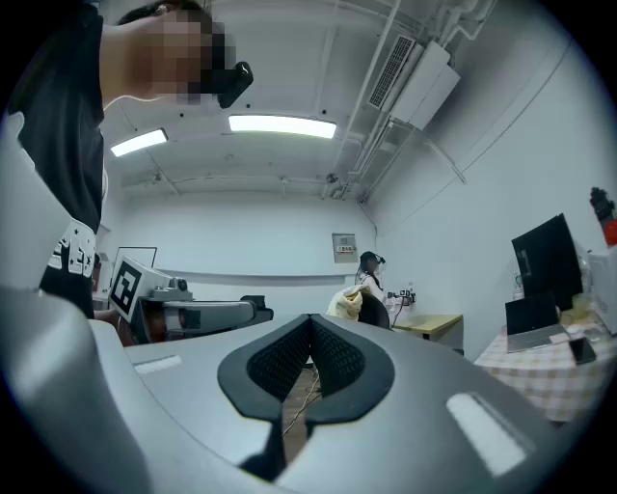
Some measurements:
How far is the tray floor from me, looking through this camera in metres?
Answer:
can't see any tray floor
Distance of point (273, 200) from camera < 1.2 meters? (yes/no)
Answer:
no
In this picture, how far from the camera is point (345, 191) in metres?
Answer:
2.81 meters
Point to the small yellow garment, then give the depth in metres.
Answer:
(346, 303), 0.50 meters
